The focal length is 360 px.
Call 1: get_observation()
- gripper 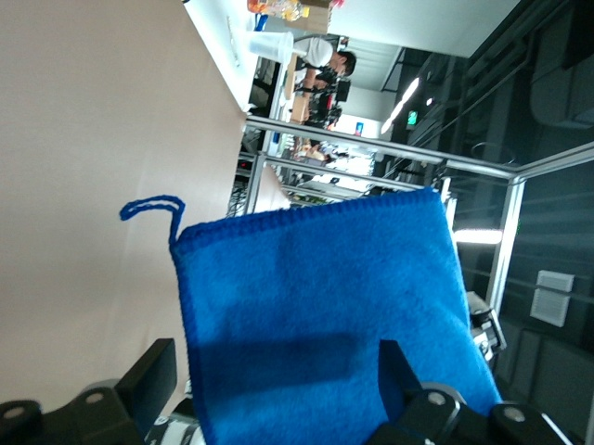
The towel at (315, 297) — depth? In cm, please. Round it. Roughly 17 cm from the viewpoint.
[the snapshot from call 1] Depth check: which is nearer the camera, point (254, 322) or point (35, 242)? Point (254, 322) is closest.
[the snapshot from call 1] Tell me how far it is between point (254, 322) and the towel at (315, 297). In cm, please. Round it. Approximately 3 cm.
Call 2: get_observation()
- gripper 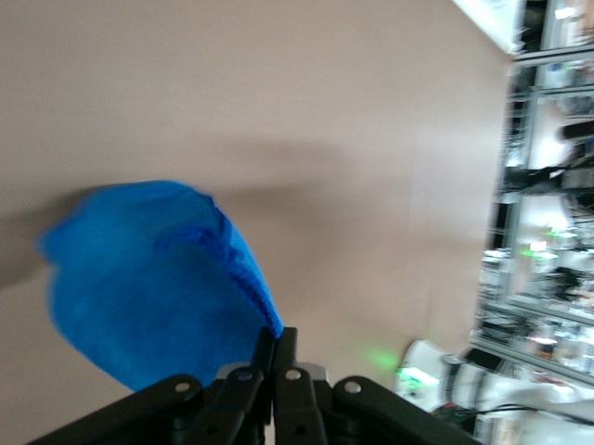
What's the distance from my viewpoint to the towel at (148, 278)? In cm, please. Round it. I'd say 21 cm.
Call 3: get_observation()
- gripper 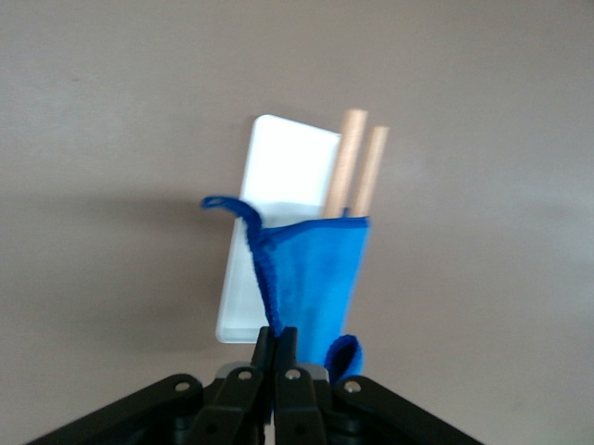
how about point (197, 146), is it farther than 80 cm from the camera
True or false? false
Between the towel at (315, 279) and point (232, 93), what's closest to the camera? I'd say the towel at (315, 279).
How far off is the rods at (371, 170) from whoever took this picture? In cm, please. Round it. That's 31 cm.
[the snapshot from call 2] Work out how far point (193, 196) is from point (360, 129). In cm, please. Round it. Straight line: 47 cm.
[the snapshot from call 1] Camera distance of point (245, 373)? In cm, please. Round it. 16 cm.
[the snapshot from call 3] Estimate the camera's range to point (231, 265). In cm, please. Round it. About 38 cm from the camera.
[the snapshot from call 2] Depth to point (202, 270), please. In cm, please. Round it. Approximately 20 cm.
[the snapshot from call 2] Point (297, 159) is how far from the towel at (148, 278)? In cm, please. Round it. About 39 cm apart.
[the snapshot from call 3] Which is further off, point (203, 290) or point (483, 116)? Point (483, 116) is the more distant one.
